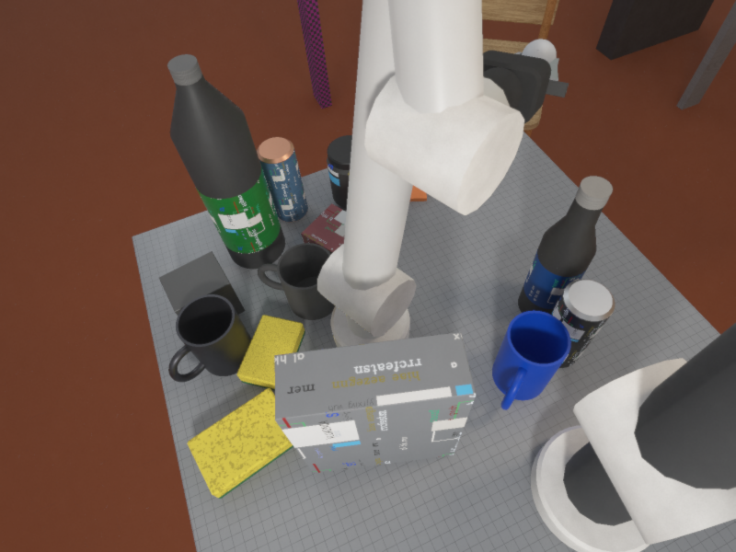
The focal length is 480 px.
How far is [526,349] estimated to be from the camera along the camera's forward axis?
0.615 metres

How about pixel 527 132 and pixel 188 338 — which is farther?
pixel 527 132

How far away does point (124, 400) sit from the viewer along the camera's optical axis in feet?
4.871

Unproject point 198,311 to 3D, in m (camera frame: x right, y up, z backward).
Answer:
(-0.216, -0.045, -0.611)

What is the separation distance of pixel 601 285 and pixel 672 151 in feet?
5.880

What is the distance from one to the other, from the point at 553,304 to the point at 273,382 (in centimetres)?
36.4

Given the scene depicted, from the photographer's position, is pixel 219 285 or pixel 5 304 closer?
pixel 219 285

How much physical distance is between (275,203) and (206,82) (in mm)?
248

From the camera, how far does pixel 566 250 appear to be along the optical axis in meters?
0.527

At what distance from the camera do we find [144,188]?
6.541ft

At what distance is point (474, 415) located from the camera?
23.11 inches

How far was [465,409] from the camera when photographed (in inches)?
16.62

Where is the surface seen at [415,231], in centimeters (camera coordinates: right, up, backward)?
(7.4, 7.0, -75.0)

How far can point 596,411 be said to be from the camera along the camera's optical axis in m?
0.378

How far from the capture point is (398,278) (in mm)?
530

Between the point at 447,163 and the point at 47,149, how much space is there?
2429 mm

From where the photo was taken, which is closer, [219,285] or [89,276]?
[219,285]

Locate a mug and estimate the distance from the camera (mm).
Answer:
(535, 346), 599 mm

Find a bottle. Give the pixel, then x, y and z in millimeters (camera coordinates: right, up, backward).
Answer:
[224, 166], at (-167, 127, -559)
